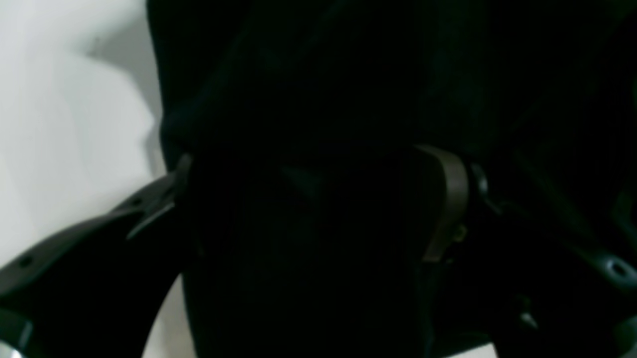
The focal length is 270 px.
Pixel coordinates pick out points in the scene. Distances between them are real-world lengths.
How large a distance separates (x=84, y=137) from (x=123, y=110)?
0.022 m

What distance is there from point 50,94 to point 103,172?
4.4cm

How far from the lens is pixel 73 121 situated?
0.125m

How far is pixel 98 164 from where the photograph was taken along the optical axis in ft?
0.412

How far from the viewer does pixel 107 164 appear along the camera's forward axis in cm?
12.6

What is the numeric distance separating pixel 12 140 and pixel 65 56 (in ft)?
0.152

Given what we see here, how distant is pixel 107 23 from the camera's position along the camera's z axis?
126 mm

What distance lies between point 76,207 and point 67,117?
4.3cm

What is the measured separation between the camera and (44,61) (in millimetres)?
124

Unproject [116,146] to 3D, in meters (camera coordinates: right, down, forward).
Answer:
(-0.098, -0.016, 0.126)

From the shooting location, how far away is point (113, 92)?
0.414 feet

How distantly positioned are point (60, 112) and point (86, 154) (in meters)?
0.023

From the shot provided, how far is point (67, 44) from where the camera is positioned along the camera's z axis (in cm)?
12.4

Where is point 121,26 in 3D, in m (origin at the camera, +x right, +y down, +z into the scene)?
(-0.096, -0.074, 0.126)

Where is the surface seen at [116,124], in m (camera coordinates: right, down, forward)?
(-0.098, -0.027, 0.126)

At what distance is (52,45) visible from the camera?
124 mm

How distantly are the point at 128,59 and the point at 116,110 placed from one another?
25 millimetres

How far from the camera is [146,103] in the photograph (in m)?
0.128
